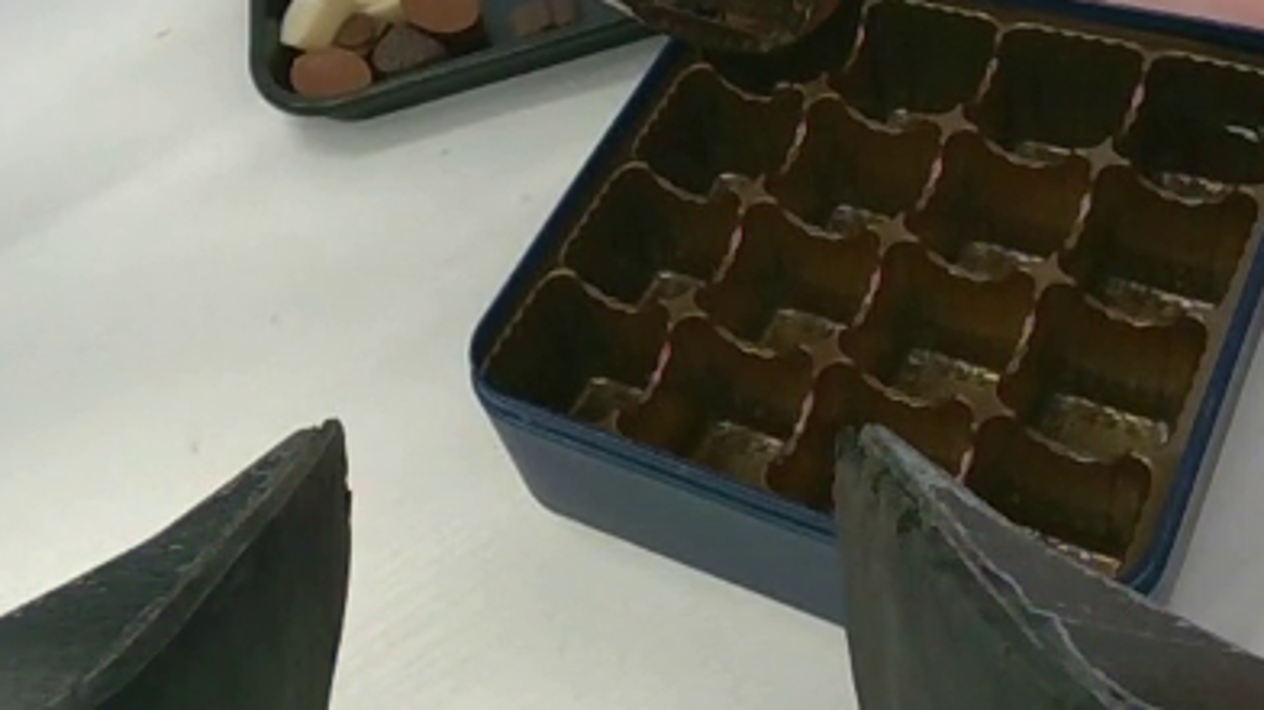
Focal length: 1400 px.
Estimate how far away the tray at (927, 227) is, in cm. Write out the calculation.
Actual span ≈ 18.5 cm
Edge pixels: (589, 165), (1231, 390)
Span in pixels = √((1231 - 589)² + (390 - 165)²) = 680 px
Depth = focal length × actual span / span in pixels = 1400 × 18.5 / 680 = 38.1 cm
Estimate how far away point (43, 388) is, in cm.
48.6
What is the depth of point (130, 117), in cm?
56.6
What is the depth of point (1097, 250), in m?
0.380
